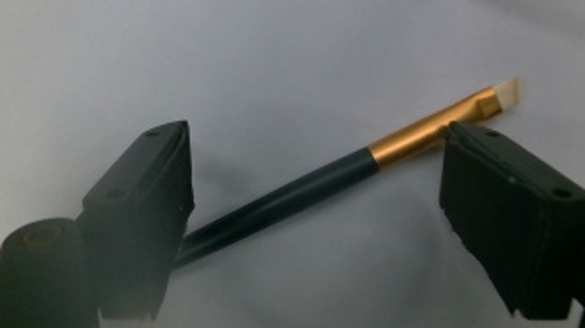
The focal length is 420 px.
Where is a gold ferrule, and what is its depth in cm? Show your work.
Position in the image: (409, 140)
Edge pixels: (375, 157), (498, 98)
Apparent span = √((498 − 375)² + (157 − 98)²) = 136 px
Actual span ≈ 3.5 cm
Depth = focal length × actual span ÷ apparent span = 420 × 3.5 ÷ 136 = 10.8 cm
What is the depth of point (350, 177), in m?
0.107
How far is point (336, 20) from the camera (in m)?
0.119
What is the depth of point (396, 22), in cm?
11.7
